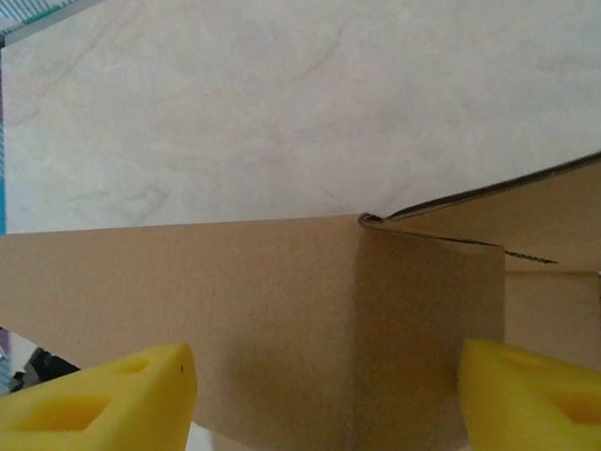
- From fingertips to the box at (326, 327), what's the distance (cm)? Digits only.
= 1.3
